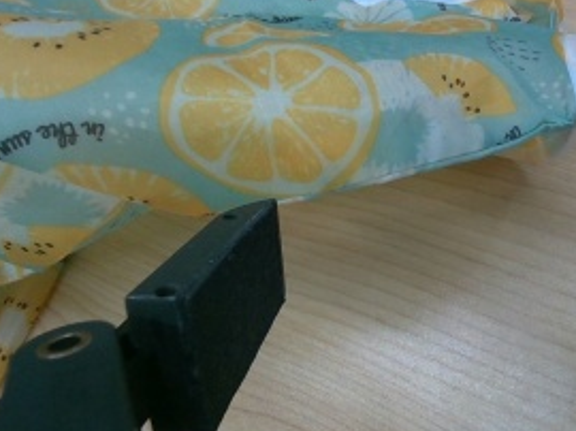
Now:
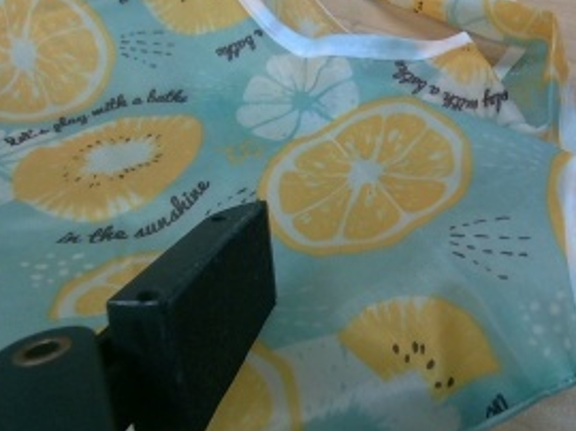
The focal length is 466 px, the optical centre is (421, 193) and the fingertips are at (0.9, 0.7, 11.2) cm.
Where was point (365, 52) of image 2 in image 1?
out of view
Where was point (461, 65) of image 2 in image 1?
[486, 6]
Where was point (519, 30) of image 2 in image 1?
out of view
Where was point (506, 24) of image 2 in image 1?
out of view
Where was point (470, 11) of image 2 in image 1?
out of view
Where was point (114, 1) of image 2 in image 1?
out of view
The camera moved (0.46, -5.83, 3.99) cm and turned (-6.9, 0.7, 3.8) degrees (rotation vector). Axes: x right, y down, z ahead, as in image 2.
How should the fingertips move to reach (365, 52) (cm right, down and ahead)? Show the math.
Match in image 1: out of view, so can't triangulate
Depth by eye: about 16.1 cm
Right of the camera = (x - centre x) * depth / focal length = (365 - 421) * 16.1 / 466 = -1.9 cm
Down from the camera = (y - centre y) * depth / focal length = (52 - 193) * 16.1 / 466 = -4.9 cm
From the fingertips = (right, down, depth) - fingertips = (-1.9, -4.9, 16.1) - (0.9, 0.7, 11.2) = (-2.8, -5.6, 4.9) cm
Between the fingers? no
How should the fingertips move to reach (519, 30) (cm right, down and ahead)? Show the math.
Match in image 1: out of view, so can't triangulate
Depth by eye: about 15.9 cm
Right of the camera = (x - centre x) * depth / focal length = (519 - 421) * 15.9 / 466 = 3.3 cm
Down from the camera = (y - centre y) * depth / focal length = (30 - 193) * 15.9 / 466 = -5.6 cm
From the fingertips = (right, down, depth) - fingertips = (3.3, -5.6, 15.9) - (0.9, 0.7, 11.2) = (2.4, -6.3, 4.7) cm
Between the fingers? no
